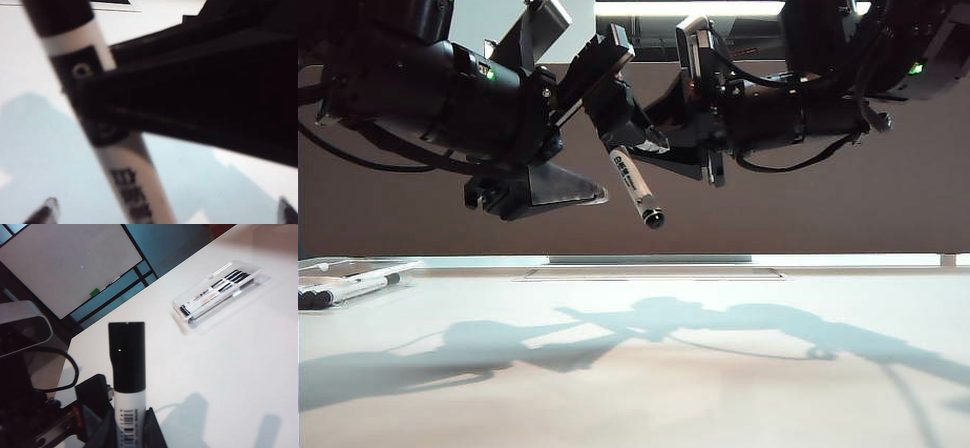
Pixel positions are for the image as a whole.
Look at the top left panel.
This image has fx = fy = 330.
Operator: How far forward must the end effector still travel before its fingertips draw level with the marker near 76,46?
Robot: roughly 0.008 m
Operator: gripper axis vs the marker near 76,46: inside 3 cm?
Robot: no
